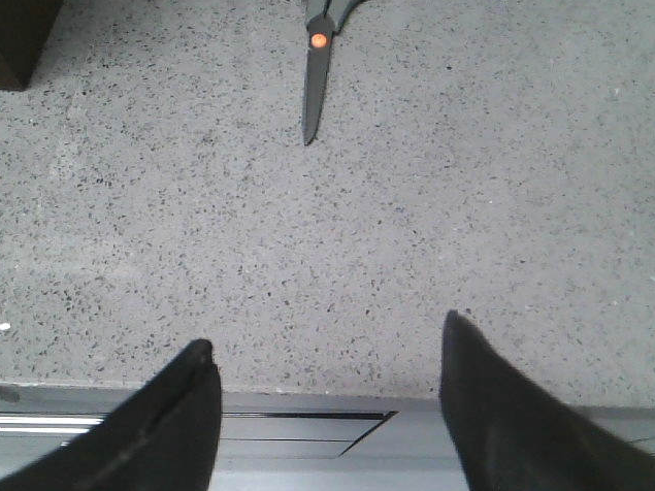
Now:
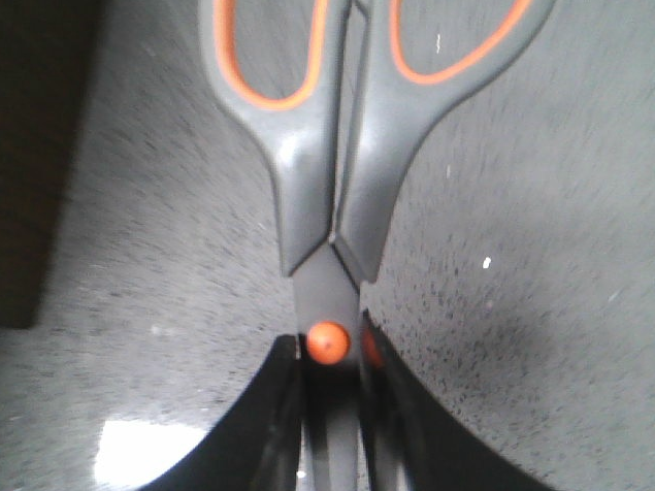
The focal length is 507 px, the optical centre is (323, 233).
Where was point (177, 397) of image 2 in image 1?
[170, 139]
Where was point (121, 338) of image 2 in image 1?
[113, 97]
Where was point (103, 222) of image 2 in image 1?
[97, 16]
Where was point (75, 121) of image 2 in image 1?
out of view
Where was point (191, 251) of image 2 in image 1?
[178, 36]
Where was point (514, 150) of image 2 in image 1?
out of view
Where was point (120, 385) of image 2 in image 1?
[113, 131]
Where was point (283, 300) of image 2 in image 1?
[265, 69]
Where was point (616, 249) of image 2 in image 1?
[548, 31]
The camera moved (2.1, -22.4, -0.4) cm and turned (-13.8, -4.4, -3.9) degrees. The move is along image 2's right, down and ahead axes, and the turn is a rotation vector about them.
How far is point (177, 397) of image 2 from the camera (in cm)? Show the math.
In image 1: (170, 139)
Lens distortion: small
Corrected for the turn = (170, 139) rotated by (13.8, 4.4, 3.9) degrees = (213, -2)
Disparity in y = -2 - 397 = -399 px
Pixels from centre = -2 - 233 = -235 px
Depth = (focal length * move down - pixels from centre * move ahead) / disparity = (507 * (-22.4) - (-235) * (-0.4)) / (-399) = (-11356.8 - 94) / (-399) = -11450.8 / (-399) = 28.7 cm
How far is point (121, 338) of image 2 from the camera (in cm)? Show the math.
In image 1: (113, 97)
Lens distortion: small
Corrected for the turn = (113, 97) rotated by (13.8, 4.4, 3.9) degrees = (153, -54)
Disparity in y = -54 - 338 = -392 px
Pixels from centre = -54 - 233 = -287 px
Depth = (focal length * move down - pixels from centre * move ahead) / disparity = (507 * (-22.4) - (-287) * (-0.4)) / (-392) = (-11356.8 - 114.8) / (-392) = -11471.6 / (-392) = 29.3 cm
